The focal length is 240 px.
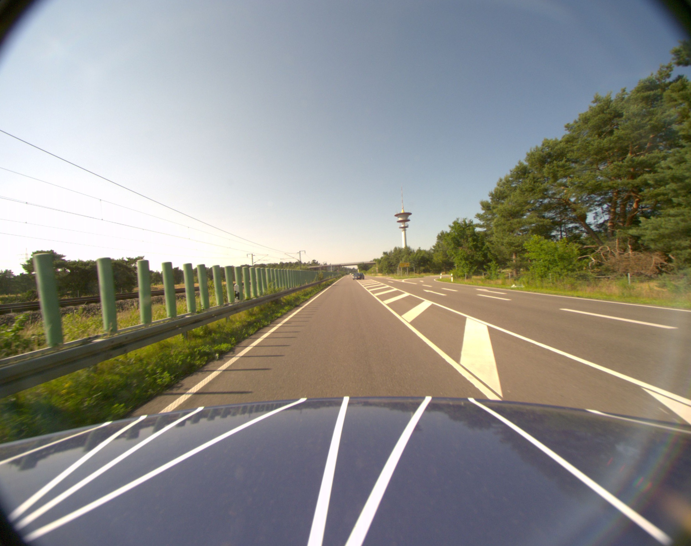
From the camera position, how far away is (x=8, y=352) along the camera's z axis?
462 cm

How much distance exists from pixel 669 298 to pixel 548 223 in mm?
15554

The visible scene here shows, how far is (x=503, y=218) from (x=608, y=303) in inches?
925

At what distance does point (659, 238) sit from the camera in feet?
37.9

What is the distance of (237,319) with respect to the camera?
8.35m

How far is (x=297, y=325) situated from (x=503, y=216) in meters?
28.9

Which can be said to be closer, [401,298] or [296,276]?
[401,298]

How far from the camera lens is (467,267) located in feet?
107

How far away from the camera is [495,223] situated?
31.5 meters

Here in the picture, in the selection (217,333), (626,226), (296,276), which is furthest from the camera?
(626,226)

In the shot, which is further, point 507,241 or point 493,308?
point 507,241

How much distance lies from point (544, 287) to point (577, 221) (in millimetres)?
13486

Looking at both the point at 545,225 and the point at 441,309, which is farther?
the point at 545,225

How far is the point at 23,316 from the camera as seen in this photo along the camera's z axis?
1124 cm

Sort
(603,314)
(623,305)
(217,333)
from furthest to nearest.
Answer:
(623,305) → (603,314) → (217,333)

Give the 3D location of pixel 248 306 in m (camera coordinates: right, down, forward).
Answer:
(-3.36, 1.07, 8.33)

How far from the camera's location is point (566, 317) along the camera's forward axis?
8030 mm

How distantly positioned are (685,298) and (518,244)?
1436cm

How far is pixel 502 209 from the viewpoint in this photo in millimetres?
27401

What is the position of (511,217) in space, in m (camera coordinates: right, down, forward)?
(18.79, -6.61, 27.63)

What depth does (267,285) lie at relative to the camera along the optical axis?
38.6ft

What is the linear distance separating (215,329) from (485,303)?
37.4 ft

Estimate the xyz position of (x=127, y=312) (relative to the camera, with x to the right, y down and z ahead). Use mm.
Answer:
(-13787, 2340, 15282)
